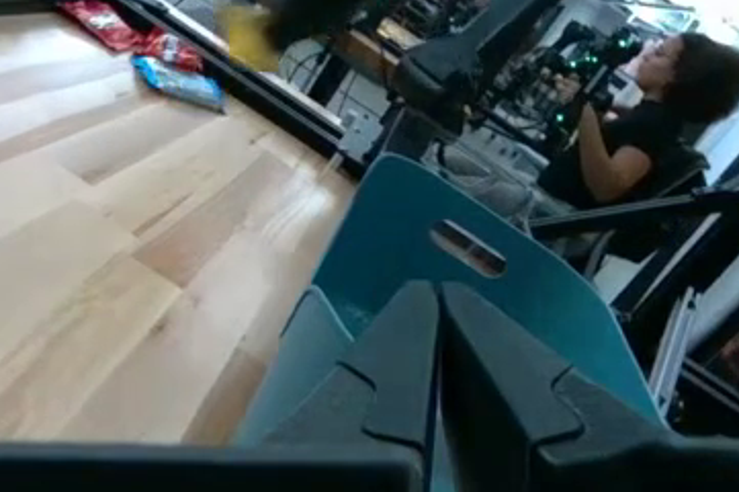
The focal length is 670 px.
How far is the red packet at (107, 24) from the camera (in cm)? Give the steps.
True size ≈ 7.3 cm
Edges: (77, 0), (132, 45)
Size in pixels = √((132 − 77)² + (45 − 0)²) = 71 px
Distance from the camera = focal length × true size / size in pixels = 670 × 7.3 / 71 = 68.9 cm
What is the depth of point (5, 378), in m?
0.28
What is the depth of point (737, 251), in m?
0.75
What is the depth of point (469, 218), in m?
0.47
